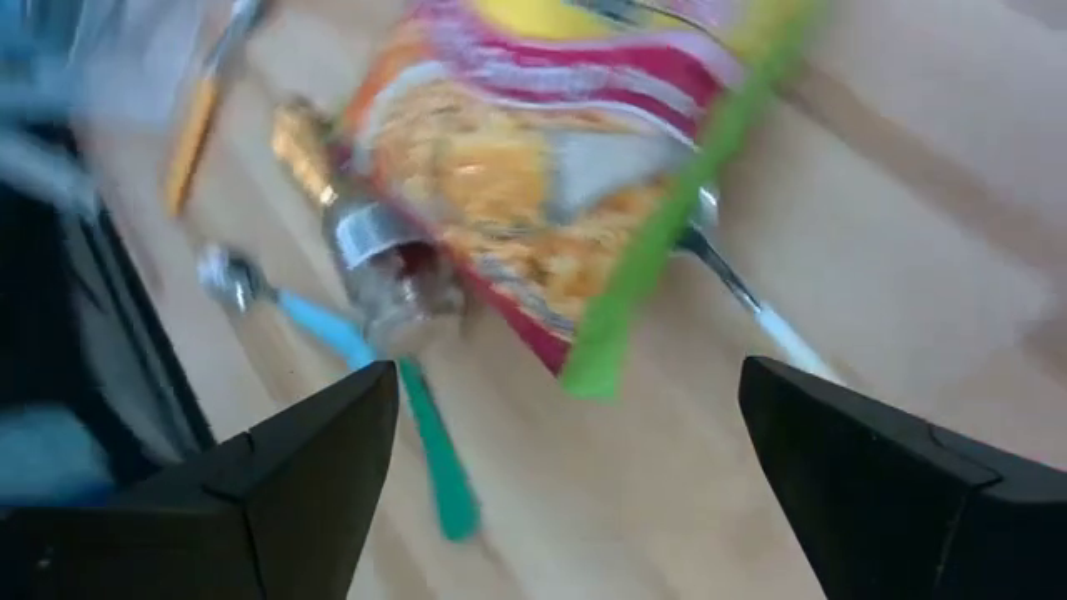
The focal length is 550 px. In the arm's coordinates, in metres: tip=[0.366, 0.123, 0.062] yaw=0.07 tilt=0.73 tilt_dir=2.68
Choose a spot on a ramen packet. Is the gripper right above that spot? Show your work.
Ramen packet: at (546, 115)
Going straight down, the gripper lands at: (703, 354)
Offset right in the picture ≈ -0.022 m
Offset up in the picture ≈ 0.063 m
Picture right, in the arm's axes = (cos(yaw), sin(yaw)) = (cos(0.07), sin(0.07)) = (0.998, 0.070)
Picture up, in the arm's axes = (-sin(yaw), cos(yaw)) = (-0.070, 0.998)
Move = offset right × picture right + offset up × picture up = -0.022 × (0.998, 0.070) + 0.063 × (-0.070, 0.998) = (-0.026, 0.061) m
New position = tip + move = (0.366, 0.123) + (-0.026, 0.061) = (0.340, 0.184) m
Length of the move = √((-0.026)² + 0.061²) = 0.066 m
Lined up (within 0.02 m)? 0.066 ≥ 0.02, so no
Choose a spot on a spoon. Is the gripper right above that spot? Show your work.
Spoon: at (235, 282)
Going straight down, the gripper lands at: (703, 354)
Offset right in the picture ≈ -0.244 m
Offset up in the picture ≈ 0.022 m
Picture right, in the arm's axes = (cos(yaw), sin(yaw)) = (cos(0.07), sin(0.07)) = (0.998, 0.070)
Picture up, in the arm's axes = (-sin(yaw), cos(yaw)) = (-0.070, 0.998)
Move = offset right × picture right + offset up × picture up = -0.244 × (0.998, 0.070) + 0.022 × (-0.070, 0.998) = (-0.245, 0.005) m
New position = tip + move = (0.366, 0.123) + (-0.245, 0.005) = (0.121, 0.128) m
Length of the move = √((-0.245)² + 0.005²) = 0.245 m
Lined up (within 0.02 m)? 0.245 ≥ 0.02, so no
